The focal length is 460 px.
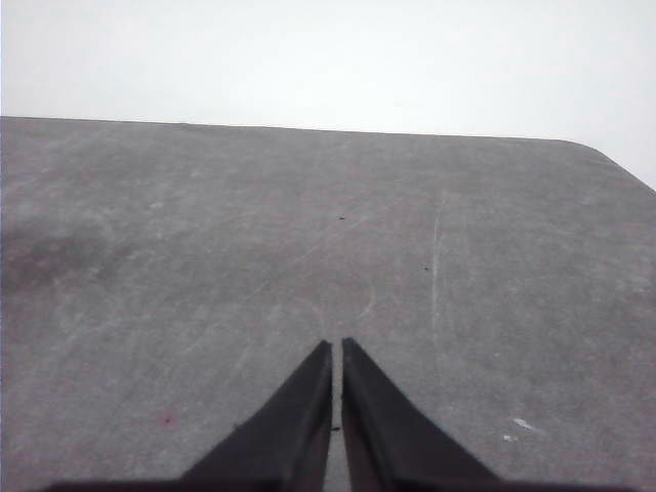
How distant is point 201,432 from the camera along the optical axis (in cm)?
24.4

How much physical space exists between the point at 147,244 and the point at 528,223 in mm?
361

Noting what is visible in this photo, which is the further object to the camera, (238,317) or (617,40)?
(617,40)

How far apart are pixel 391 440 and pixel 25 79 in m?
0.800

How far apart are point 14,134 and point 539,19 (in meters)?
0.716

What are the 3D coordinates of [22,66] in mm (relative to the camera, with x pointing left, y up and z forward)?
(450, 255, 662)

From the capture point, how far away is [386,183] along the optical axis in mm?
534

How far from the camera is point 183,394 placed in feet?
0.865

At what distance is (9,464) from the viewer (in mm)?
222

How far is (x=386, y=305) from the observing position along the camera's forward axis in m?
0.340

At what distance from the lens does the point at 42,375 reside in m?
0.271

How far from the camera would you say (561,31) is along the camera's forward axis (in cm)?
62.3

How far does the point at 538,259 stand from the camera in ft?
1.332

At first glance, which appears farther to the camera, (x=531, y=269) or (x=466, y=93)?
(x=466, y=93)

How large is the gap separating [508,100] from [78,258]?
0.585 metres

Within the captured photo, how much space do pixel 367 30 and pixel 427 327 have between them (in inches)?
18.36

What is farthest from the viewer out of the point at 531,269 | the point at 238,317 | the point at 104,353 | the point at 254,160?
the point at 254,160

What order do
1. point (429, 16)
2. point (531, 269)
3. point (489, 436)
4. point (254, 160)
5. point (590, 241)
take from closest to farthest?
point (489, 436), point (531, 269), point (590, 241), point (254, 160), point (429, 16)

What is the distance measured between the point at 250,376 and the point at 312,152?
15.63 inches

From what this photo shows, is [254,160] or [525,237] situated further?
[254,160]

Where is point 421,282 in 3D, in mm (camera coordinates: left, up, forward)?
(-68, -30, 369)

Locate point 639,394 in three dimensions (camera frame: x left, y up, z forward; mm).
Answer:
(-181, -90, 279)

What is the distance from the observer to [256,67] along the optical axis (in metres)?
0.659
